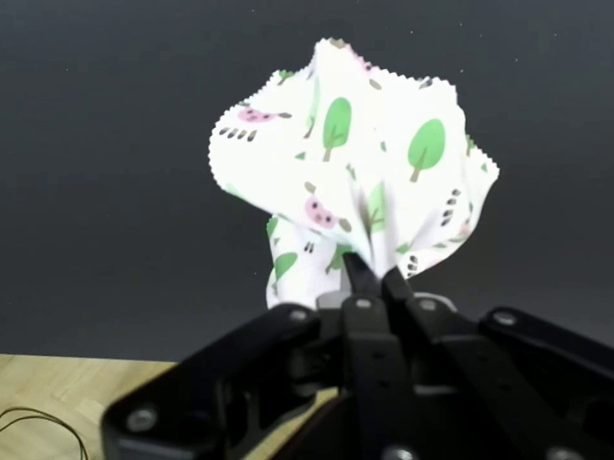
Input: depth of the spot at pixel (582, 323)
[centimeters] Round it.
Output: 53 cm
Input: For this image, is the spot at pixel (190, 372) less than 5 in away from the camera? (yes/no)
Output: Yes
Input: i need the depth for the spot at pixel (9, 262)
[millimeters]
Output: 514 mm
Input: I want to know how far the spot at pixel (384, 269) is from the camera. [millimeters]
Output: 156 mm
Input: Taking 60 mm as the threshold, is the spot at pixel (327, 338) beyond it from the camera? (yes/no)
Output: Yes
